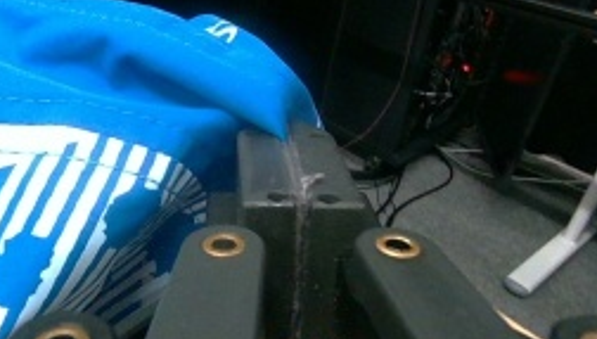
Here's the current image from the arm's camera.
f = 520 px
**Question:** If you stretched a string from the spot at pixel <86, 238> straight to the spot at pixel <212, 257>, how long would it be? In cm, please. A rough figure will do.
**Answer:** 3 centimeters

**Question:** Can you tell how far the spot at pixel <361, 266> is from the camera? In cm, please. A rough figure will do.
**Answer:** 7 centimeters

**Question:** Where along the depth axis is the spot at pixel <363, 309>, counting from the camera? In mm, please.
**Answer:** 78 millimeters

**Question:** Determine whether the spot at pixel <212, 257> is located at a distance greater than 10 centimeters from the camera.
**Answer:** no

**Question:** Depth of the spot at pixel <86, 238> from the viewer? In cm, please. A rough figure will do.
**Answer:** 8 centimeters

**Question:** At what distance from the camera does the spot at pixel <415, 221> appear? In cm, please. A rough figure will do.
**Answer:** 174 centimeters

